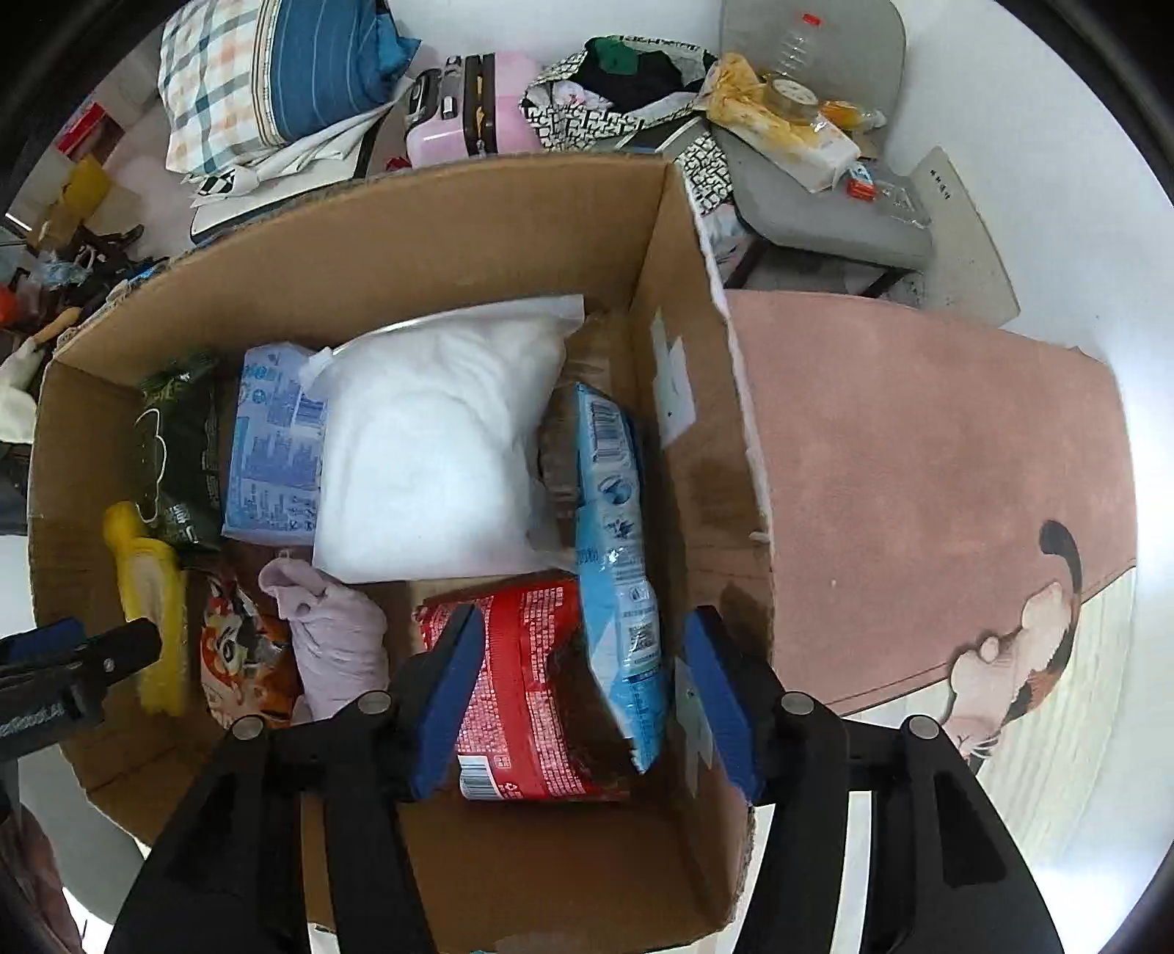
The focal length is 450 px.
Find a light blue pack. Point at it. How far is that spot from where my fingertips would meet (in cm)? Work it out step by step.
Where the fingertips would meet: pixel (586, 623), depth ≈ 12.9 cm
Light blue pack: pixel (621, 558), depth ≈ 15.8 cm
Ahead = object depth − fingertip depth = 15.8 − 12.9 = 2.9 cm
Right of the fingertips ≈ 1.2 cm
Down from the fingertips ≈ -1.5 cm
Straight-line distance = √(ahead² + right² + down²) = √(2.9² + 1.2² + (-1.5)²) = 3.5 cm
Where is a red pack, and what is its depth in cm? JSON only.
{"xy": [529, 698], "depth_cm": 15.7}
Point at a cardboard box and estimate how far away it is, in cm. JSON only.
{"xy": [470, 243], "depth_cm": 14.4}
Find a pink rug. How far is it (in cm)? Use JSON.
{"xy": [918, 478], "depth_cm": 21.7}
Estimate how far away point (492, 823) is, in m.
0.163
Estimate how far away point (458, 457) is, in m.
0.147
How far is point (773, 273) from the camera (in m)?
0.704
